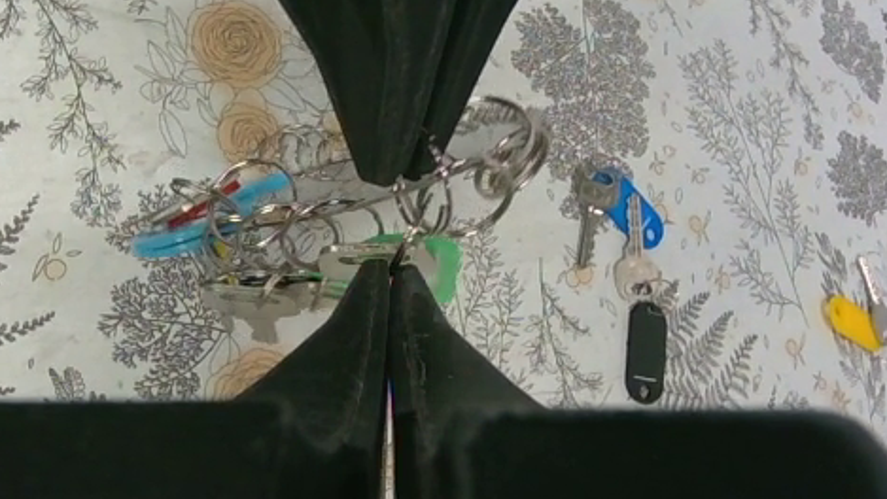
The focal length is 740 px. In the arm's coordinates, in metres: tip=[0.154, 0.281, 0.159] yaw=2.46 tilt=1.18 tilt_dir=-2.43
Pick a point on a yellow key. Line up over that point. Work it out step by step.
Yellow key: at (852, 324)
Spot straight below the gripper: (245, 336)
Error right in the image ≈ 0.338 m
Error up in the image ≈ 0.014 m
Image right, in the arm's axes = (cos(yaw), sin(yaw)) = (cos(2.46), sin(2.46)) = (-0.777, 0.630)
Image up, in the arm's axes = (-sin(yaw), cos(yaw)) = (-0.630, -0.777)
Move = error right × image right + error up × image up = 0.338 × (-0.777, 0.630) + 0.014 × (-0.630, -0.777) = (-0.271, 0.202) m
Goal = tip + move = (0.154, 0.281) + (-0.271, 0.202) = (-0.117, 0.483) m
Length of the move = √((-0.271)² + 0.202²) = 0.338 m
Lined up already (within 0.02 m)? 0.338 ≥ 0.02, so no
